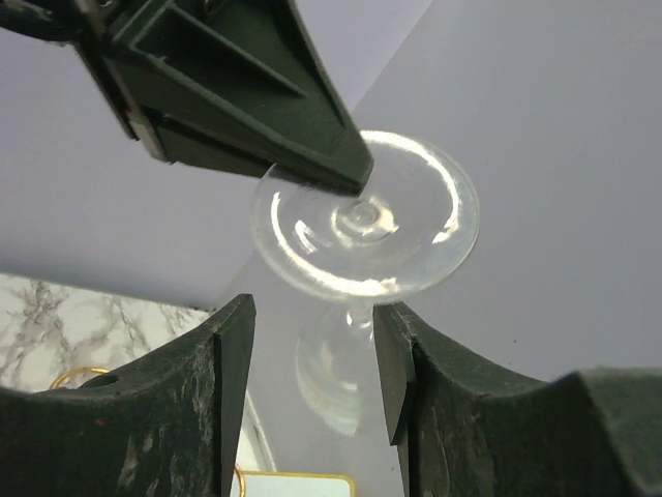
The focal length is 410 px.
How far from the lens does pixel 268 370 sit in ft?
2.81

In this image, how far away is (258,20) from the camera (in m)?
0.14

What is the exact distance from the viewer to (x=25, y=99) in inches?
23.54

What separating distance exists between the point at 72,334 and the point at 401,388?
777mm

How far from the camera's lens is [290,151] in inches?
4.90

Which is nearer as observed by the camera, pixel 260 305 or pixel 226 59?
pixel 226 59

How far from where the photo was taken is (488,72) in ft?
2.19

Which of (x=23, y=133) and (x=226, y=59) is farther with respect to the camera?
(x=23, y=133)

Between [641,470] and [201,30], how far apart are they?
0.14m

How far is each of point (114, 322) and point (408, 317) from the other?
811 millimetres

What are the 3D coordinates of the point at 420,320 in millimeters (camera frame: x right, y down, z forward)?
(24, 19, 111)

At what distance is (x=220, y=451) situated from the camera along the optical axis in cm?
9.9

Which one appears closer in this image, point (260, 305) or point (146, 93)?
point (146, 93)

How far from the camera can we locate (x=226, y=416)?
0.10 metres

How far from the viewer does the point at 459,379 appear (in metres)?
0.07

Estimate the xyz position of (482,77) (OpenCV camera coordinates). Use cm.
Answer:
(24.9, -28.8, 67.3)
